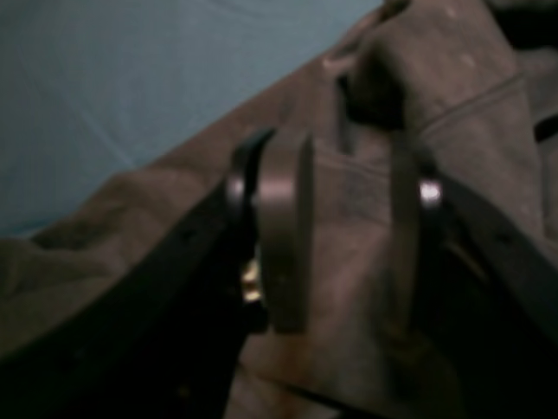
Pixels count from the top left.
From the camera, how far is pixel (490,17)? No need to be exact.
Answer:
approx. 14 centimetres
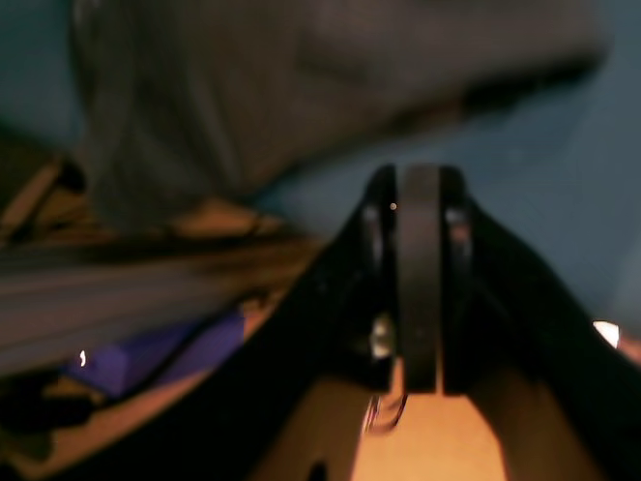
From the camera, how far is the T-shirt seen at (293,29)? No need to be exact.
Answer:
approx. 23 centimetres
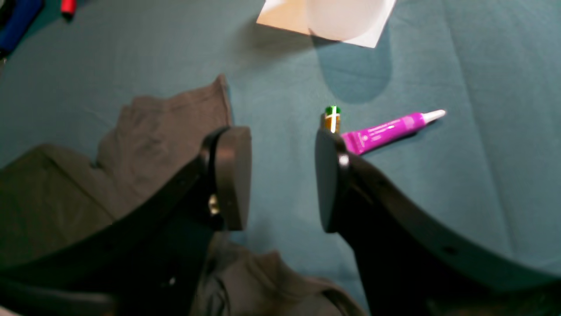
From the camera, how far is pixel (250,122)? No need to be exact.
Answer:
approx. 25 centimetres
